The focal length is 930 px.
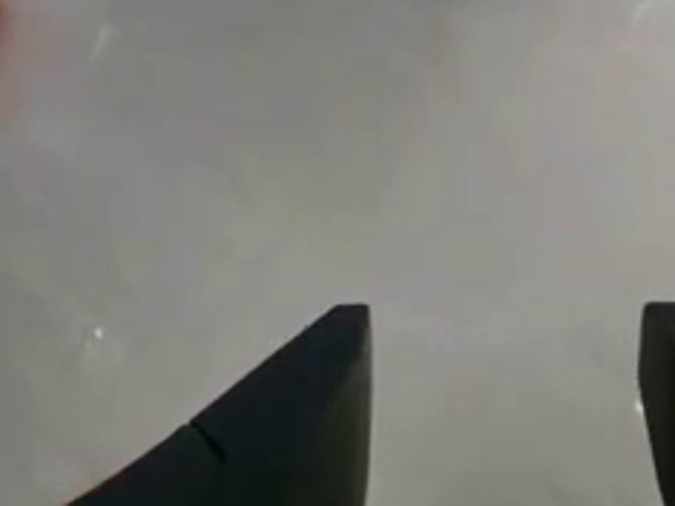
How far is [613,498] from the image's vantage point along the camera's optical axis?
32.1cm

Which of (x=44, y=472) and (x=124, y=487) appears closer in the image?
(x=124, y=487)

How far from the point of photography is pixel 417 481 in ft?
1.097

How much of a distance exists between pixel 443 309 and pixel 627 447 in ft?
0.269

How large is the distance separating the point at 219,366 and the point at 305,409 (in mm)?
283

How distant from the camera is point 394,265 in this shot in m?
0.356

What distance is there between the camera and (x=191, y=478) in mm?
70

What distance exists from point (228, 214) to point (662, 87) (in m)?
0.178

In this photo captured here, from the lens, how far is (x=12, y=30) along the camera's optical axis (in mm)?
414

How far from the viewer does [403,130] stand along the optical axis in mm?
370

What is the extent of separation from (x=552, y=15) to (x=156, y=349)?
20.4cm

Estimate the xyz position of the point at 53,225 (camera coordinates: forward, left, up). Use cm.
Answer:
(38.6, 11.1, 1.2)

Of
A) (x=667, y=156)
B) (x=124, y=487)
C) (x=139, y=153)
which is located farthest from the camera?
(x=139, y=153)

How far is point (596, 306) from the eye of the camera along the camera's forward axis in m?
0.338

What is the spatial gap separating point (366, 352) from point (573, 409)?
0.251 meters

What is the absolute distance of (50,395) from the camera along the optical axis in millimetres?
368

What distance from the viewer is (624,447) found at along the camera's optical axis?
0.324 metres

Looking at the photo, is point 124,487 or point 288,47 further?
point 288,47

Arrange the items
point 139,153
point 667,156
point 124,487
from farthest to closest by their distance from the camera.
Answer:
point 139,153, point 667,156, point 124,487

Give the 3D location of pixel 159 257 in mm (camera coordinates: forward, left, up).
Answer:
(375, 68, -1)

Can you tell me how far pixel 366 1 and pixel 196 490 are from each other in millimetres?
343

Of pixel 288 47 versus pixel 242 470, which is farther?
pixel 288 47

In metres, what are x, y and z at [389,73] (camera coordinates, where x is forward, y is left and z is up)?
(0.377, -0.022, 0.073)
